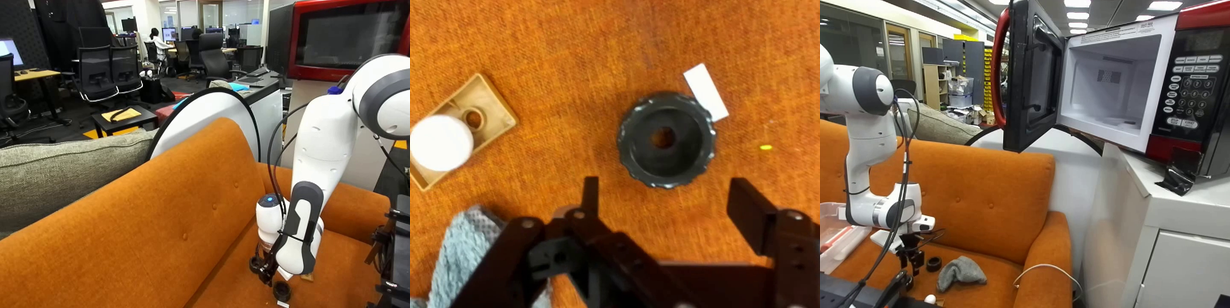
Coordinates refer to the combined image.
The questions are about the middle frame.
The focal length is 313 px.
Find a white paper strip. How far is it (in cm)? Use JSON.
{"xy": [705, 92], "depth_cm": 20.8}
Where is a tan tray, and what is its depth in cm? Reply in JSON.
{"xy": [491, 100], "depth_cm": 22.2}
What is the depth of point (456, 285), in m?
0.21
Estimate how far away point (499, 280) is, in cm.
8.6
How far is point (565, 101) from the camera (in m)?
0.22
